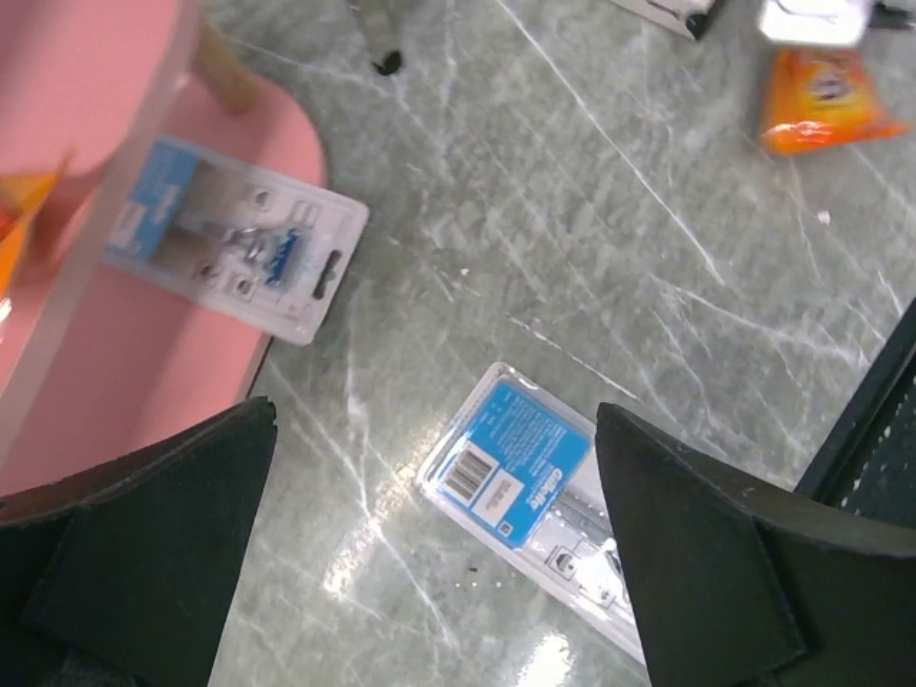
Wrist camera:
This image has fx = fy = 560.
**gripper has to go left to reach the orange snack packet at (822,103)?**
Nope.

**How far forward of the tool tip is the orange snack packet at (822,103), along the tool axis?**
The orange snack packet at (822,103) lies ahead of the gripper tips, along the gripper axis, by 10.5 inches.

